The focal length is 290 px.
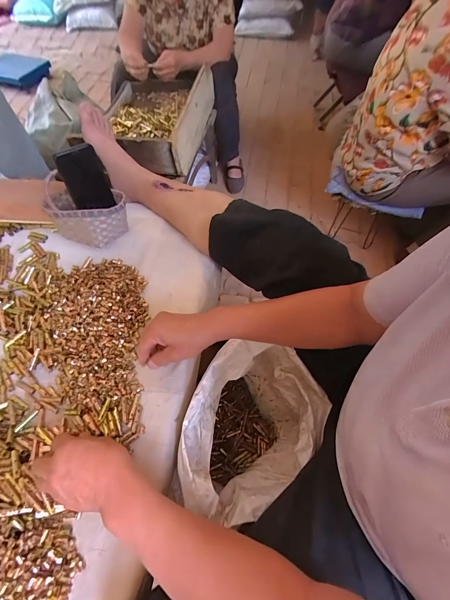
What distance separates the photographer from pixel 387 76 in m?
0.888

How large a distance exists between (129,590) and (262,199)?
1504 mm

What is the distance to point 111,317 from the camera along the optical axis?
53.2 centimetres

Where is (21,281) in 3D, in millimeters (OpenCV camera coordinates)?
(-429, -39, 602)

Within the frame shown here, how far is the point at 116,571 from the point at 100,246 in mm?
533

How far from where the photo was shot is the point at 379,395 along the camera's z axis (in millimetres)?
335

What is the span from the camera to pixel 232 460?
0.713m

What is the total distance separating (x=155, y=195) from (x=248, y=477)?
60.4 cm

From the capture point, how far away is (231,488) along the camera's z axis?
1.581 feet

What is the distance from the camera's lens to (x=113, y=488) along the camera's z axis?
0.331 m

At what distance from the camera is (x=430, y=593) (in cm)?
21.7

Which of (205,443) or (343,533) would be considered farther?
(205,443)

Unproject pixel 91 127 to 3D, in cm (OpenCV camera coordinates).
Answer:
(-29.9, -38.7, 64.0)

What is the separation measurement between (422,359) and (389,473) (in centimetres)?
12.4

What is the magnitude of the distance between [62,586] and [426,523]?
435 millimetres

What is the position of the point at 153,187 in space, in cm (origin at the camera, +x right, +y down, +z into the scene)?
(-16.6, -25.9, 65.6)

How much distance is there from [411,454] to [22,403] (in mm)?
565

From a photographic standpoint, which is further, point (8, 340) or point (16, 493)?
point (8, 340)

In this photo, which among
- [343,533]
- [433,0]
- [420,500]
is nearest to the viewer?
[420,500]

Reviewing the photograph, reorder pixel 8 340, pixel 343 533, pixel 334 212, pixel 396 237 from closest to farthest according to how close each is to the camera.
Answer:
pixel 343 533 → pixel 8 340 → pixel 396 237 → pixel 334 212

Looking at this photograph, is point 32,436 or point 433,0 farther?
point 433,0

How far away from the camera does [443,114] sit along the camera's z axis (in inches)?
32.09

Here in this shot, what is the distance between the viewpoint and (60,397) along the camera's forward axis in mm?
479
